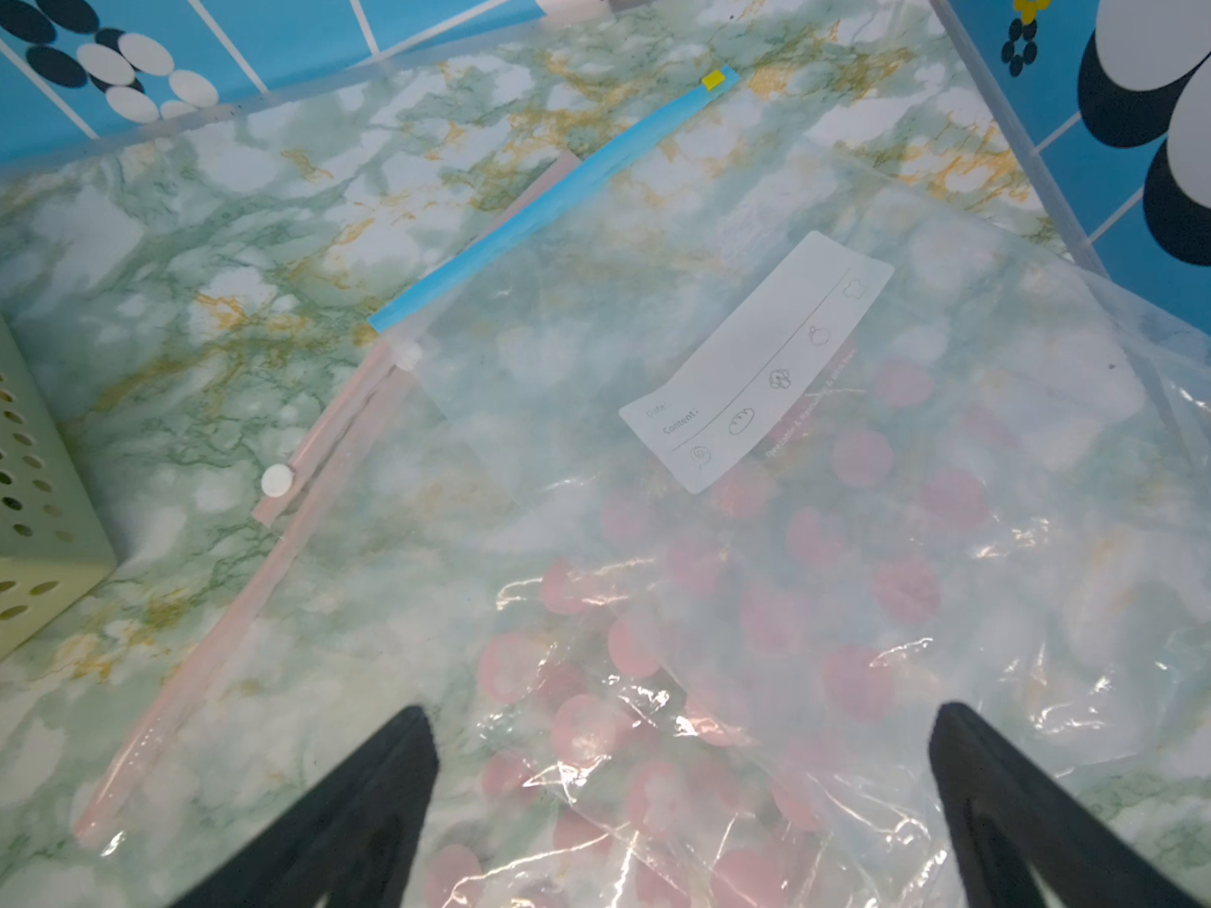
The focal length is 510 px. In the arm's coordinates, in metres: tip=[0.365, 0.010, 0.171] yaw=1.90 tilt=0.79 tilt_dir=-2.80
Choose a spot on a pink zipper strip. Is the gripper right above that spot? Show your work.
Pink zipper strip: at (225, 630)
Going straight down, the gripper lands at: (675, 668)
Offset right in the image ≈ -0.221 m
Offset up in the image ≈ 0.014 m
Image right, in the arm's axes = (cos(yaw), sin(yaw)) = (cos(1.90), sin(1.90)) = (-0.323, 0.946)
Image up, in the arm's axes = (-sin(yaw), cos(yaw)) = (-0.946, -0.323)
Move = offset right * image right + offset up * image up = -0.221 * (-0.323, 0.946) + 0.014 * (-0.946, -0.323) = (0.058, -0.214) m
Goal = tip + move = (0.365, 0.010) + (0.058, -0.214) = (0.423, -0.204) m
Distance to move = sqrt(0.058^2 + (-0.214)^2) = 0.222 m
Lined up (within 0.02 m)? 0.222 >= 0.02, so no
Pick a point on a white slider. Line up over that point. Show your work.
White slider: at (277, 480)
Going straight down, the gripper lands at: (675, 668)
Offset right in the image ≈ -0.211 m
Offset up in the image ≈ 0.084 m
Image right, in the arm's axes = (cos(yaw), sin(yaw)) = (cos(1.90), sin(1.90)) = (-0.323, 0.946)
Image up, in the arm's axes = (-sin(yaw), cos(yaw)) = (-0.946, -0.323)
Move = offset right * image right + offset up * image up = -0.211 * (-0.323, 0.946) + 0.084 * (-0.946, -0.323) = (-0.011, -0.227) m
Goal = tip + move = (0.365, 0.010) + (-0.011, -0.227) = (0.354, -0.217) m
Distance to move = sqrt((-0.011)^2 + (-0.227)^2) = 0.227 m
Lined up to begin with (within 0.02 m)? 0.227 >= 0.02, so no
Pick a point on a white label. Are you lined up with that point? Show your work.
White label: at (756, 358)
Going straight down, the gripper lands at: (675, 668)
Offset right in the image ≈ 0.045 m
Offset up in the image ≈ 0.151 m
Image right, in the arm's axes = (cos(yaw), sin(yaw)) = (cos(1.90), sin(1.90)) = (-0.323, 0.946)
Image up, in the arm's axes = (-sin(yaw), cos(yaw)) = (-0.946, -0.323)
Move = offset right * image right + offset up * image up = 0.045 * (-0.323, 0.946) + 0.151 * (-0.946, -0.323) = (-0.157, -0.006) m
Goal = tip + move = (0.365, 0.010) + (-0.157, -0.006) = (0.208, 0.004) m
Distance to move = sqrt((-0.157)^2 + (-0.006)^2) = 0.157 m
Lined up (within 0.02 m)? 0.157 >= 0.02, so no
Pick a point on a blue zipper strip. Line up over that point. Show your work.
Blue zipper strip: at (544, 205)
Going straight down, the gripper lands at: (675, 668)
Offset right in the image ≈ -0.081 m
Offset up in the image ≈ 0.245 m
Image right, in the arm's axes = (cos(yaw), sin(yaw)) = (cos(1.90), sin(1.90)) = (-0.323, 0.946)
Image up, in the arm's axes = (-sin(yaw), cos(yaw)) = (-0.946, -0.323)
Move = offset right * image right + offset up * image up = -0.081 * (-0.323, 0.946) + 0.245 * (-0.946, -0.323) = (-0.206, -0.156) m
Goal = tip + move = (0.365, 0.010) + (-0.206, -0.156) = (0.159, -0.146) m
Distance to move = sqrt((-0.206)^2 + (-0.156)^2) = 0.258 m
Lined up to begin with (within 0.02 m)? 0.258 >= 0.02, so no
